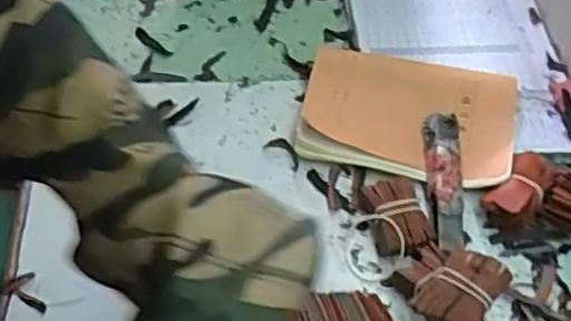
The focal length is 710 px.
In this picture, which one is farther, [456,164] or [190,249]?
[456,164]

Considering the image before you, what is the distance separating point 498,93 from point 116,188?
18.56 inches

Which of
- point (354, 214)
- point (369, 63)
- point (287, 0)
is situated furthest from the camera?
point (287, 0)

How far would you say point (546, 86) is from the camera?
2.397 feet

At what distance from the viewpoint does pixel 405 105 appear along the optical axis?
0.69 meters

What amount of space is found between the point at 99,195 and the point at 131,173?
0.02m

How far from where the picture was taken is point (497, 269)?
1.815 feet

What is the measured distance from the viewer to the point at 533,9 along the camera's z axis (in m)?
0.80

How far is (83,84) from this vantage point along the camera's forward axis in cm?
33.5

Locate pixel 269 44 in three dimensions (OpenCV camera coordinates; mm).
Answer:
(-17, -126, 779)

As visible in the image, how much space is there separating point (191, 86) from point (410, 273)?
298mm

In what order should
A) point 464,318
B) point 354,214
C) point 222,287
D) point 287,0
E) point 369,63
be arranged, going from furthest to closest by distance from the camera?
point 287,0
point 369,63
point 354,214
point 464,318
point 222,287

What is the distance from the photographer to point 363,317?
567 mm

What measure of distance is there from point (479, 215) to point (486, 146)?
0.07 m

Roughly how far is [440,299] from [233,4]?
43.4 centimetres

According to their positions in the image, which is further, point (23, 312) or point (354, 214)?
point (354, 214)

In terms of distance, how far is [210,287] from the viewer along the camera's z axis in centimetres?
31.1

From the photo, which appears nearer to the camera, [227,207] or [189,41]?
[227,207]

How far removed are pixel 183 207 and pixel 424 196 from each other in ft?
1.23

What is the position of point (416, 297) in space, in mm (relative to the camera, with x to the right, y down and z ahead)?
(102, 106, 544)

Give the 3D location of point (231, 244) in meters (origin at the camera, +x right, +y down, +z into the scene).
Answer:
(-0.025, 0.038, 0.321)

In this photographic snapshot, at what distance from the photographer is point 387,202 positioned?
2.027 feet

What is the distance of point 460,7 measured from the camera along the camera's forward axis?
81.0 centimetres
